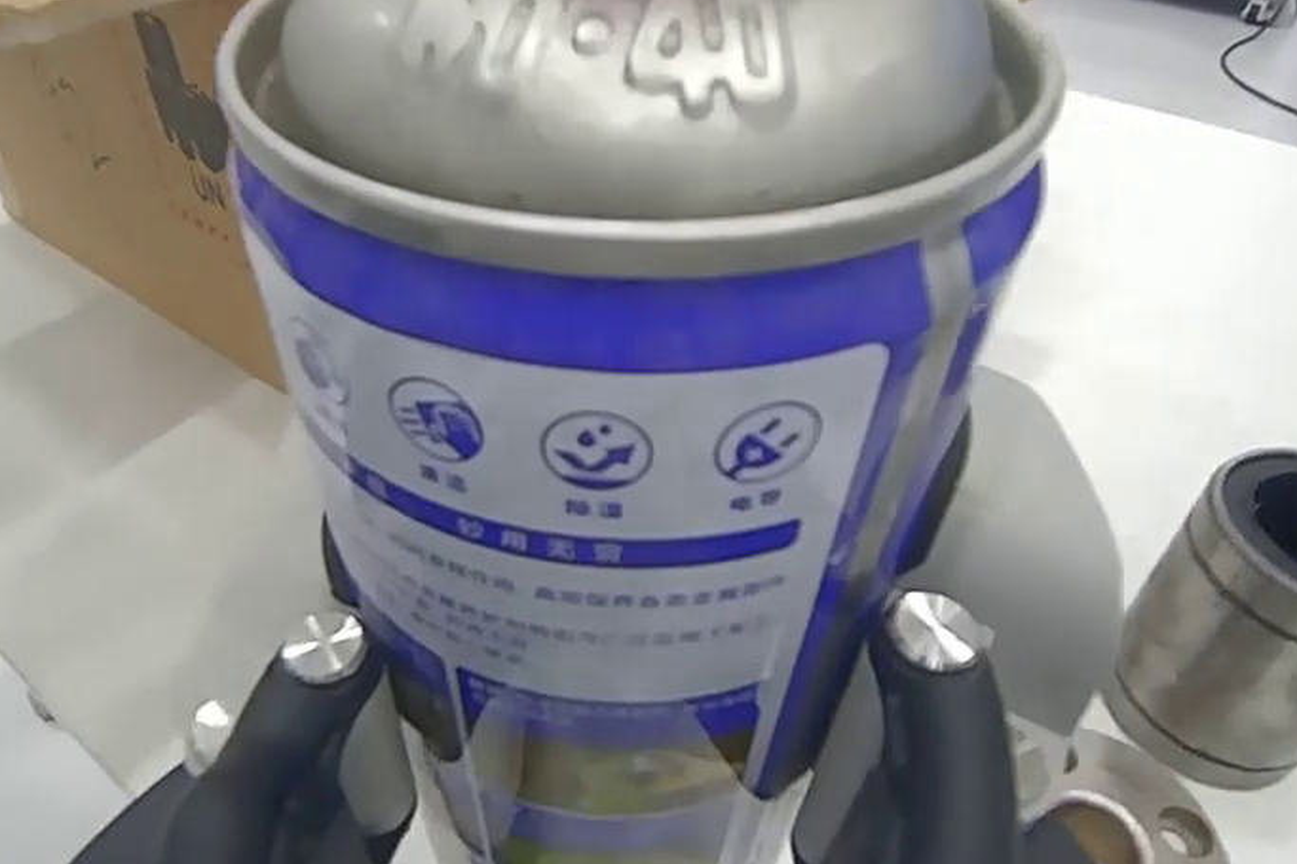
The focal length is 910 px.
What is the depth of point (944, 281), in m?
0.061
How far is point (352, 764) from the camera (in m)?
0.090
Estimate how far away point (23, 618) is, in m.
0.263
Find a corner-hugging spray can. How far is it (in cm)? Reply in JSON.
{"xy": [635, 152], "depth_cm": 5.6}
